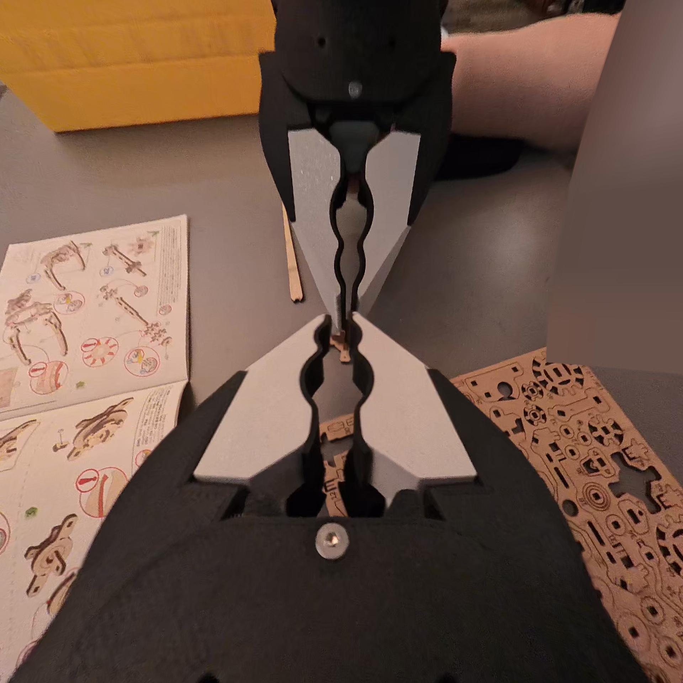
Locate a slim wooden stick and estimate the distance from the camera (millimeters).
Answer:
(294, 258), 223 millimeters

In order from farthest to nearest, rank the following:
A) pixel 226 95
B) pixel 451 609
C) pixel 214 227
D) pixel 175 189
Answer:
pixel 226 95, pixel 175 189, pixel 214 227, pixel 451 609

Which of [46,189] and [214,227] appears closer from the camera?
[214,227]

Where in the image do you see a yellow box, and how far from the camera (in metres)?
(129, 63), 0.263 metres

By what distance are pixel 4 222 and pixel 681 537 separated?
0.514m

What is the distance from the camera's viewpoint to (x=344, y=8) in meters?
0.122

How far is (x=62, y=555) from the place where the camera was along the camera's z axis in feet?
0.435

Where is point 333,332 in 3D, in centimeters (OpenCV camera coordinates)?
(-0.6, -0.6, 19.5)

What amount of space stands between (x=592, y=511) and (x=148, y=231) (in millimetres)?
356

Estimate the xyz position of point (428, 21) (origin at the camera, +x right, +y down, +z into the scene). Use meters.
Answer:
(0.037, -0.137, 0.122)

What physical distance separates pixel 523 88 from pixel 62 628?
37.7 centimetres

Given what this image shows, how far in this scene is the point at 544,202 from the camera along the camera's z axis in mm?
253

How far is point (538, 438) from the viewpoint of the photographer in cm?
16.4

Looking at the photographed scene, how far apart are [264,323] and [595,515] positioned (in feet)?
0.715

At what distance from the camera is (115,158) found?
0.940 ft

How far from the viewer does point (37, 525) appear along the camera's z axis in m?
0.136

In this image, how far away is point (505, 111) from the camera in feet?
0.819

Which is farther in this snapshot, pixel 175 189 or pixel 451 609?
pixel 175 189

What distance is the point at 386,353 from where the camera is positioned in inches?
4.05
